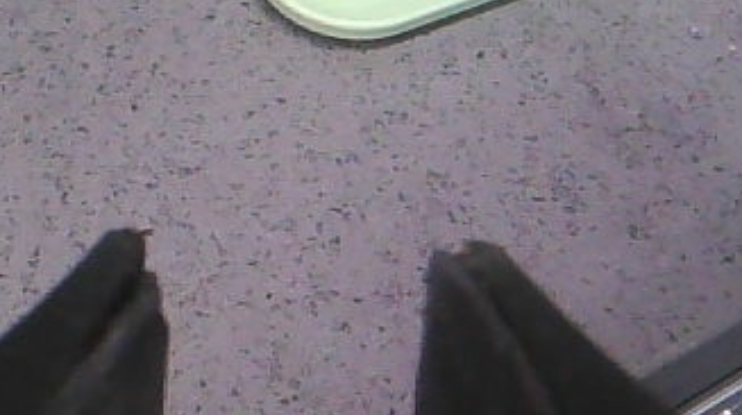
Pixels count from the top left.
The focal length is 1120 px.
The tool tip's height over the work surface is 17.1 centimetres.
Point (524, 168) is 0.0 centimetres above the work surface.
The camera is 28.2 centimetres above the work surface.
